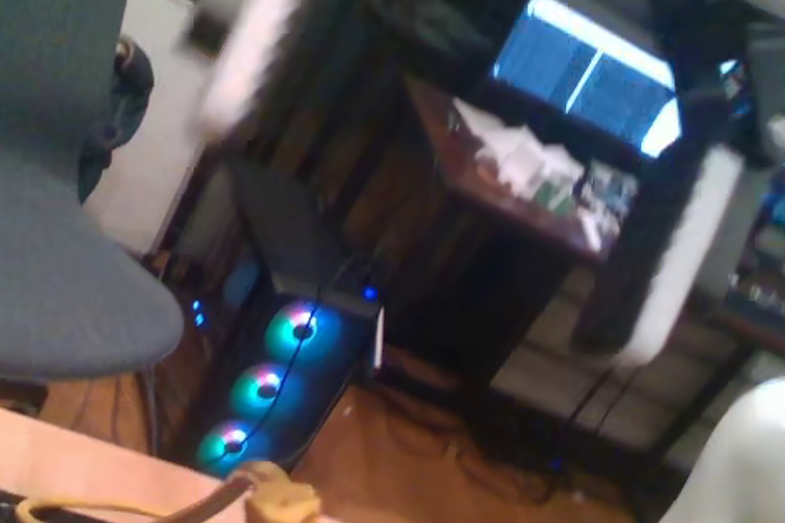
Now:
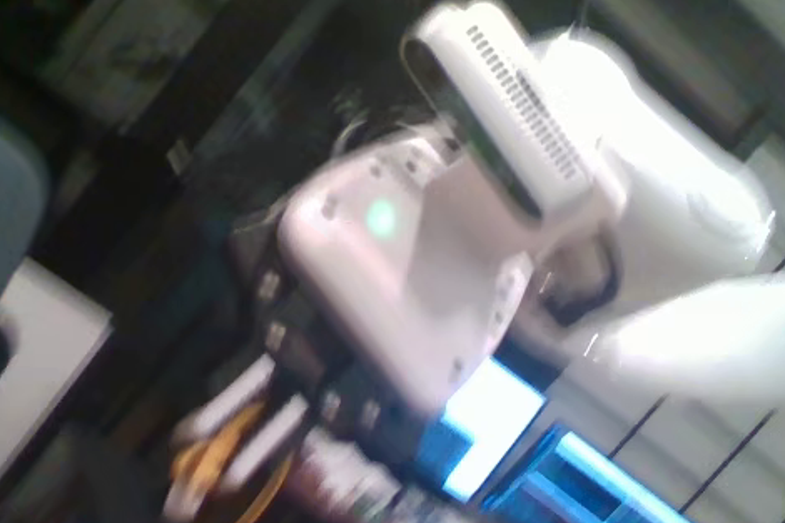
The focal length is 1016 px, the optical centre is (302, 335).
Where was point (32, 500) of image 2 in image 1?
[201, 240]
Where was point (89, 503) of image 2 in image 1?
[256, 237]
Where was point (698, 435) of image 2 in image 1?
out of view
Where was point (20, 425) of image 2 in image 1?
[176, 165]
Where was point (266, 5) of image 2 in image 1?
out of view
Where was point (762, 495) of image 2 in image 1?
out of view
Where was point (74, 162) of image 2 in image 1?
out of view
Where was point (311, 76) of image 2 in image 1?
out of view
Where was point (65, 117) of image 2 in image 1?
out of view
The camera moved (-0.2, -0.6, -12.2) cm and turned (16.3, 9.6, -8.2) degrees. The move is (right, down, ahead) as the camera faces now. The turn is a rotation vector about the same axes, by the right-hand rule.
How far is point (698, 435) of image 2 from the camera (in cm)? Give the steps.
In image 1: out of view, so can't triangulate
Depth by eye ≈ 313.4 cm
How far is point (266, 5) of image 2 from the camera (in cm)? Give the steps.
In image 1: out of view, so can't triangulate
Depth by eye ≈ 263.1 cm
